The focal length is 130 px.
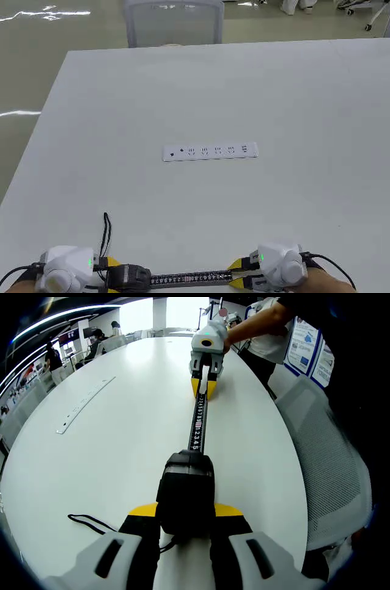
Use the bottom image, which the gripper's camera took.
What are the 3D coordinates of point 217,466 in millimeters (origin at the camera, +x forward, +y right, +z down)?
(196, 42, 33)

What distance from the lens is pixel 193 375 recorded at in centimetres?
28.1

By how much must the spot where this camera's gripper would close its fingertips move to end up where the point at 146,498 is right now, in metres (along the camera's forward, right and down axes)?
(0.041, -0.064, 0.013)

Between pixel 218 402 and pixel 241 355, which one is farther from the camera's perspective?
pixel 241 355

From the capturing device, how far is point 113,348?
0.882 metres

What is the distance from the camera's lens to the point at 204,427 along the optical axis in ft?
0.788

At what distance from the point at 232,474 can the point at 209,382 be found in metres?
0.215

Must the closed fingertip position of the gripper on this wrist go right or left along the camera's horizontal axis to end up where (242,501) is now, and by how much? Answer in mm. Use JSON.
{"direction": "right", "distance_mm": 72}

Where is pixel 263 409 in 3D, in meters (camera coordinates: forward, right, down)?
(0.309, 0.203, -0.101)

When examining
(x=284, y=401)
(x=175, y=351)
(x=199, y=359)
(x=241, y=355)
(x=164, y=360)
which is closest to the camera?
(x=199, y=359)

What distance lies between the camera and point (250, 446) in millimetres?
225

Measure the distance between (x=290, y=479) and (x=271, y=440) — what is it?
0.317 ft

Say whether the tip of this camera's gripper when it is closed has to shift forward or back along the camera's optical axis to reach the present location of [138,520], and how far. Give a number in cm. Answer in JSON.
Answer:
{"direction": "back", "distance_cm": 3.9}

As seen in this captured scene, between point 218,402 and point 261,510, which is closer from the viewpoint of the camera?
point 261,510

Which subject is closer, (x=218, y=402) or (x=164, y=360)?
(x=218, y=402)

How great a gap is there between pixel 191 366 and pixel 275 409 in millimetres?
272

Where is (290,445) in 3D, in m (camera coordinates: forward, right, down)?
(0.237, 0.237, 0.001)

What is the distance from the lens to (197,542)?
12.7 cm

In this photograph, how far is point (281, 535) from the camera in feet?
0.413

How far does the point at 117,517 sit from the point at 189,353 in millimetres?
794

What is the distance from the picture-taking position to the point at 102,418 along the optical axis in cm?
24.2

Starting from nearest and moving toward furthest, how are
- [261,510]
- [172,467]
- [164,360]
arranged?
[172,467] → [261,510] → [164,360]

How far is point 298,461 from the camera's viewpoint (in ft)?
0.696

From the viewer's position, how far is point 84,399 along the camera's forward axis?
29.0 cm

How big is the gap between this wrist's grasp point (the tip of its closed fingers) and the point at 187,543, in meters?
0.064

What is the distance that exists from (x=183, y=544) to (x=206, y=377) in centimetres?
44.0

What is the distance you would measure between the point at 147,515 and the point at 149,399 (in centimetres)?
27.0
